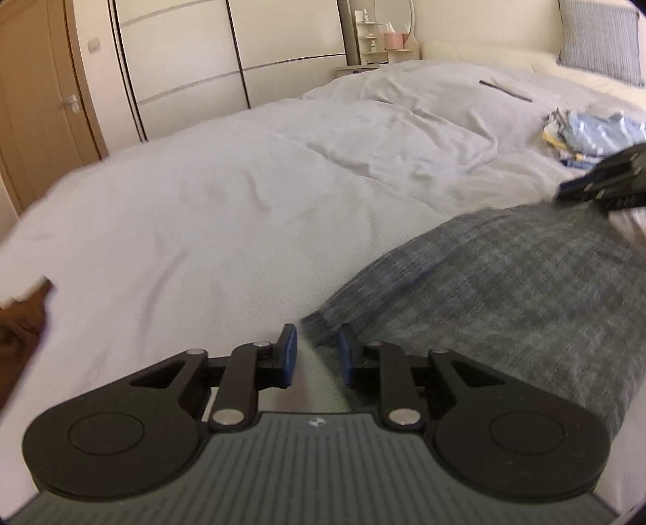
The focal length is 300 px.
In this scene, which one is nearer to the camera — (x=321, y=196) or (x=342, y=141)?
(x=321, y=196)

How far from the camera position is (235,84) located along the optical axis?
6.073 feet

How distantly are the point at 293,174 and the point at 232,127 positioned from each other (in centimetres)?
52.0

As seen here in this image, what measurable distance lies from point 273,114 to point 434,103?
0.514 meters

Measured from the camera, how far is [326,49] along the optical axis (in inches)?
76.71

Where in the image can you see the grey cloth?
(496, 291)

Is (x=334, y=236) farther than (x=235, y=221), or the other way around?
(x=235, y=221)

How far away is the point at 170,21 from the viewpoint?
1.389 m

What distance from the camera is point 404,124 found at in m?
0.583

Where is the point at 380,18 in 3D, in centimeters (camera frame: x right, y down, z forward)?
(46.7, -178.9, 166.1)

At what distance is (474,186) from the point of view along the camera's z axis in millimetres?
346

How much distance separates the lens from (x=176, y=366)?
0.082m

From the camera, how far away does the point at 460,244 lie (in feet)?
0.583

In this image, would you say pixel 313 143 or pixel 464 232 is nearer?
pixel 464 232

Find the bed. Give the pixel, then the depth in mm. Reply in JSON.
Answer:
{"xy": [210, 225], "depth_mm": 350}

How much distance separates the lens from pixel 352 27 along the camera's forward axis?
1884mm

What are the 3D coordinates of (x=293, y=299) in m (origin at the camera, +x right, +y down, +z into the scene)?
(-0.017, 0.028, 0.205)

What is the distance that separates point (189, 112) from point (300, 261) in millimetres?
2112

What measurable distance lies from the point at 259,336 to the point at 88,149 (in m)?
2.232
